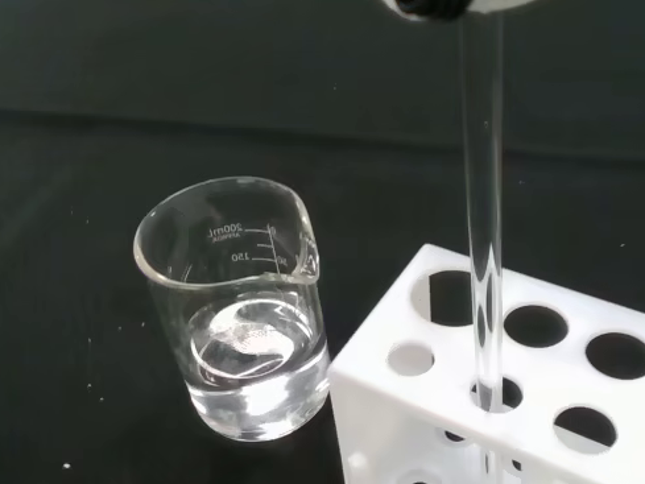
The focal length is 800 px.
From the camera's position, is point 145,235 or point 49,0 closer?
point 145,235

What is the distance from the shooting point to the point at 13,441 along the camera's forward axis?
1.218 feet

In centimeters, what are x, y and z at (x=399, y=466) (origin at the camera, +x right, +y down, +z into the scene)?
(3.0, 9.0, 31.9)

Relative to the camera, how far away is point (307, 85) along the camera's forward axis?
0.58m

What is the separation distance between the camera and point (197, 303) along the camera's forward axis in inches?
11.73

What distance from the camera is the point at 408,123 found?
1.736 ft

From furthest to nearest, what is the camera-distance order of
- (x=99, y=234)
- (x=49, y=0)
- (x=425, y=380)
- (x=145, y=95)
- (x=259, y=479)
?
(x=49, y=0)
(x=145, y=95)
(x=99, y=234)
(x=259, y=479)
(x=425, y=380)

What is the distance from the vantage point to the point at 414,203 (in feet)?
1.53

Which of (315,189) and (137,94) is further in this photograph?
(137,94)

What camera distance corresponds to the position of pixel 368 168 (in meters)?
0.50

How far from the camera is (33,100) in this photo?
60.3cm

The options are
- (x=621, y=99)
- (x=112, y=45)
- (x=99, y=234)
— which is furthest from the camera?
(x=112, y=45)

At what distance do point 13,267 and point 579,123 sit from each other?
0.35 meters

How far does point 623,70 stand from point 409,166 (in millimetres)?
176

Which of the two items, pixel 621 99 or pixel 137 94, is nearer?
pixel 621 99

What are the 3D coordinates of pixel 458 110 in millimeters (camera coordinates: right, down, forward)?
(90, -88, 533)

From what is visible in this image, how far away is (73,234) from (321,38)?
25.6cm

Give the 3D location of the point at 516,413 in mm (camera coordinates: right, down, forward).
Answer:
(59, 52, 243)

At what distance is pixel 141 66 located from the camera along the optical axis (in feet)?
2.05

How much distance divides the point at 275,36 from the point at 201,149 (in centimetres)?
15.4

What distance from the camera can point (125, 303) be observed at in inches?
16.94

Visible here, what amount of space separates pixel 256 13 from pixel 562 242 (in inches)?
14.15
